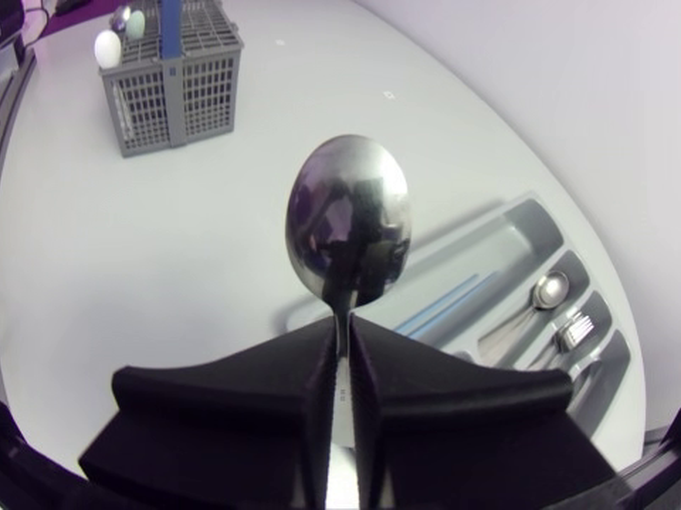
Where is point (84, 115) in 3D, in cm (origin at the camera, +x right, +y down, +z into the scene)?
(-36.1, -18.9, 31.3)

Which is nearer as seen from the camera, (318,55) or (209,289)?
(209,289)

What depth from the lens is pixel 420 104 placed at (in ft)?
1.662

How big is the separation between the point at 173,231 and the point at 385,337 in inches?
10.57

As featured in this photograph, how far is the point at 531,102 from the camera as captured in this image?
52.7cm

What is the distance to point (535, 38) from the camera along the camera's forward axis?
0.445m

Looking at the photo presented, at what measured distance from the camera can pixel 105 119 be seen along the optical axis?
319 mm

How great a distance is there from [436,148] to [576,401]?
0.408 m

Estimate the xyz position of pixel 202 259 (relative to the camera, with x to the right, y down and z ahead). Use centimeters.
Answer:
(-12.6, 0.6, 27.5)

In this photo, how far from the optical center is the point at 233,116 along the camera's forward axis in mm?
343

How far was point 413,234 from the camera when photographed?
35.4 cm

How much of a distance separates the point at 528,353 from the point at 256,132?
40.4 centimetres

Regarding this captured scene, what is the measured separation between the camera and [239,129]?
36.5 centimetres

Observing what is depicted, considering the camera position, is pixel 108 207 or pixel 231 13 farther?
pixel 231 13

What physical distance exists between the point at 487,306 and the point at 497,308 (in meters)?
0.039

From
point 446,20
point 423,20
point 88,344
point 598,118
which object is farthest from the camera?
point 423,20

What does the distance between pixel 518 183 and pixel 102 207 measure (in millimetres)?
589

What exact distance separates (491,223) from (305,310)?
0.757 ft

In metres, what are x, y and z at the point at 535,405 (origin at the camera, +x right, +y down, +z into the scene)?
(0.030, 0.024, 0.040)

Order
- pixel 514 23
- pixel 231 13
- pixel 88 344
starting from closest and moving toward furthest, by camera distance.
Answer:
pixel 88 344 < pixel 514 23 < pixel 231 13

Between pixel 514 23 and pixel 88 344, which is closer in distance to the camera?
pixel 88 344

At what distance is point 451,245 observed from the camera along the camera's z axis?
0.306 m

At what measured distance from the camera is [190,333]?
242 mm
